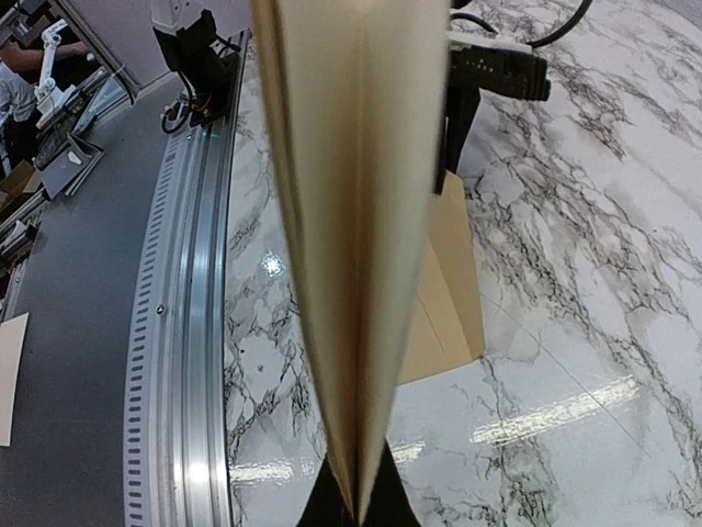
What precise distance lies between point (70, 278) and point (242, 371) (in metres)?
0.368

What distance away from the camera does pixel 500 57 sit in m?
0.164

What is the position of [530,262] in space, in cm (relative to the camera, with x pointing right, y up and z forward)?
(13.8, -0.1, 25.6)

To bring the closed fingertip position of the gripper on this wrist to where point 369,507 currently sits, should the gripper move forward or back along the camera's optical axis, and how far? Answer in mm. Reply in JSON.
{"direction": "back", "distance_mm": 30}

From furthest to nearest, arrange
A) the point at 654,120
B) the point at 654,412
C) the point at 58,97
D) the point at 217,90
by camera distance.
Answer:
1. the point at 58,97
2. the point at 217,90
3. the point at 654,120
4. the point at 654,412

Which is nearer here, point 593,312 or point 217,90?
point 593,312

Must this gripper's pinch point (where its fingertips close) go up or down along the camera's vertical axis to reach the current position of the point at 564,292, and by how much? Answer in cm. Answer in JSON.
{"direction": "up", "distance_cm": 3.0}

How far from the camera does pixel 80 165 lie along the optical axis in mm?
627

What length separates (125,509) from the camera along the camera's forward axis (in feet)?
0.857

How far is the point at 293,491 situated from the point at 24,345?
0.506 m

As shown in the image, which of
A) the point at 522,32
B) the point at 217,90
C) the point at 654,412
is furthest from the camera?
the point at 217,90

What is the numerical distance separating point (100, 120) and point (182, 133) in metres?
0.434

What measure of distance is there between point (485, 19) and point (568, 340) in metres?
0.445

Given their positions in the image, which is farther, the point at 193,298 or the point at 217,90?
the point at 217,90

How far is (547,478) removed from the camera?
0.603ft

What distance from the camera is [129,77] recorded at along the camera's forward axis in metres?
0.689

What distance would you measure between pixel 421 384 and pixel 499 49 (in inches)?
8.23

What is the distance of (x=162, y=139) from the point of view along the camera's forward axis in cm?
54.3

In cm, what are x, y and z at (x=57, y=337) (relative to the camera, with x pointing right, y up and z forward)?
(-38.9, -10.4, 41.0)

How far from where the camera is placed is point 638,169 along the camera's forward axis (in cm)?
25.5

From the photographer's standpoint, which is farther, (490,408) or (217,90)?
(217,90)

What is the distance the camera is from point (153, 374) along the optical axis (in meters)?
0.324

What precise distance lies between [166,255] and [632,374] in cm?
45.0

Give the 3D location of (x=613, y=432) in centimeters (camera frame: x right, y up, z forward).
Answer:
(17.2, -10.8, 18.0)

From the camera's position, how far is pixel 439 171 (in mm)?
261

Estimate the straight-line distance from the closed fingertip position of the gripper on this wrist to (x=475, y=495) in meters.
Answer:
0.160

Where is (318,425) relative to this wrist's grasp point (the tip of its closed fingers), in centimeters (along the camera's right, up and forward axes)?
(-1.8, -6.4, 15.8)
